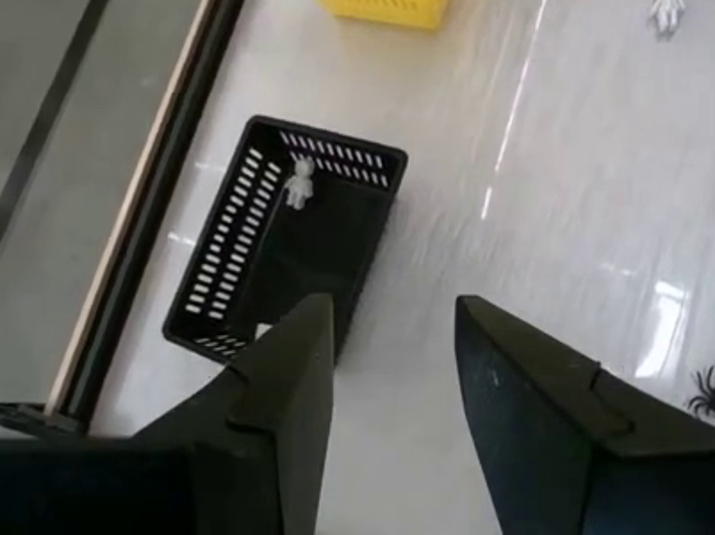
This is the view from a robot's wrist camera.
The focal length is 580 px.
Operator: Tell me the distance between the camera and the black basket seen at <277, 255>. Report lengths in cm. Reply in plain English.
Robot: From where the picture was taken, the black basket is about 40.4 centimetres away.
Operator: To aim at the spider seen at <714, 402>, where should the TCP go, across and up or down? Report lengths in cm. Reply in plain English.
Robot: Centering the claw on the spider seen at <714, 402> means moving it 19.2 centimetres to the right and 14.5 centimetres down.
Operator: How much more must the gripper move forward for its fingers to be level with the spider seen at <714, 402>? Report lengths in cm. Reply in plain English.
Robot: The approach-axis offset between the TCP and the spider seen at <714, 402> is 16.4 centimetres.
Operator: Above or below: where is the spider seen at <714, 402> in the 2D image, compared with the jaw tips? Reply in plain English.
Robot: The spider seen at <714, 402> appears below the jaw tips in the 2D image.
